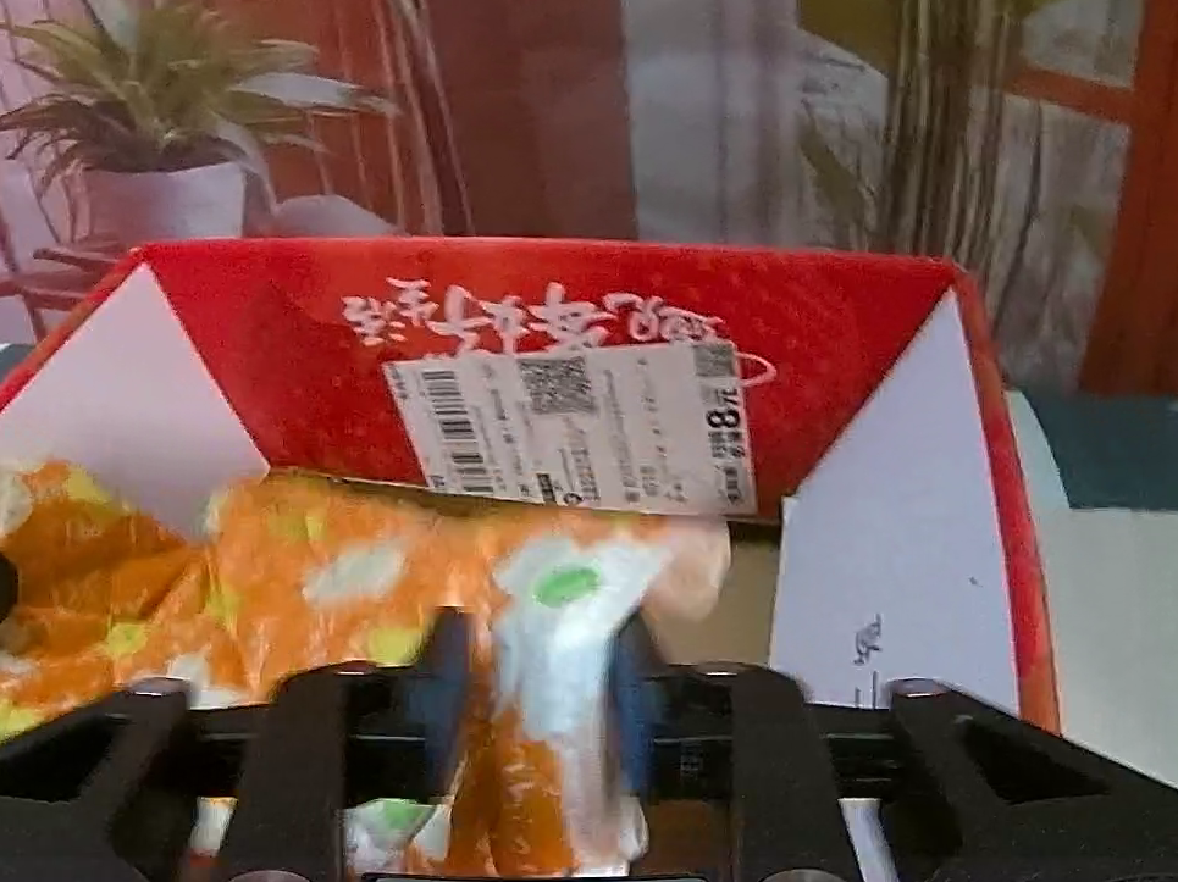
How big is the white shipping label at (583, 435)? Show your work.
Physical span ≈ 13.4 cm
Endpoints: (414, 448), (748, 424)
Span in pixels = √((748 − 414)² + (448 − 424)²) = 335 px
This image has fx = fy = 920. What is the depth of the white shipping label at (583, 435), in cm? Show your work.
Depth = focal length × physical span / span in pixels = 920 × 13.4 / 335 = 36.8 cm
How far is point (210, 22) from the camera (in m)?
0.518
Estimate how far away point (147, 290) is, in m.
0.346
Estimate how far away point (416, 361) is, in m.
0.344
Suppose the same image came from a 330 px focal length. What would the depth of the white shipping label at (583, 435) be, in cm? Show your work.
Depth = focal length × physical span / span in pixels = 330 × 13.4 / 335 = 13.2 cm
